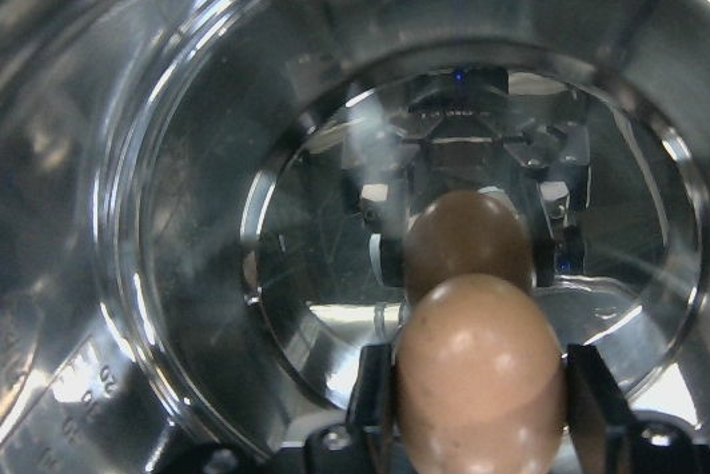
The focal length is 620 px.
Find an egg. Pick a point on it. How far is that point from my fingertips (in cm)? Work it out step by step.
Where the fingertips would meet: pixel (478, 381), depth ≈ 16.0 cm
Egg: pixel (478, 365), depth ≈ 18.8 cm
Ahead = object depth − fingertip depth = 18.8 − 16.0 = 2.8 cm
Right of the fingertips ≈ 0.2 cm
Down from the fingertips ≈ 0.5 cm
Distance = √(ahead² + right² + down²) = √(2.8² + 0.2² + 0.5²) = 2.9 cm
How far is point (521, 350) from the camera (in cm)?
19.1
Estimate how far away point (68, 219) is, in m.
0.15
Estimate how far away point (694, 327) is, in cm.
18.5
